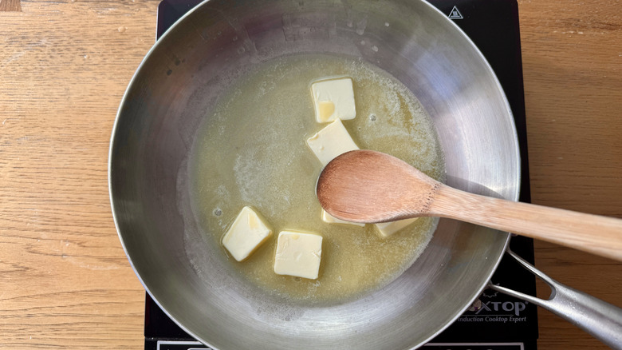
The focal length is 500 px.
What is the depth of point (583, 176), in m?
0.34
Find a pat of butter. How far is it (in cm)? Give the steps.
Position in the image: (246, 234)
Opposite edges: (232, 256), (257, 215)
Size in pixels = √((257 - 232)² + (256 - 215)²) = 48 px
Physical size ≈ 3.3 cm
Distance from the camera = focal length × physical size / size in pixels = 500 × 3.3 / 48 = 34.4 cm
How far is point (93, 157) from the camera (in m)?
0.35
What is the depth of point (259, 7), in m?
0.35
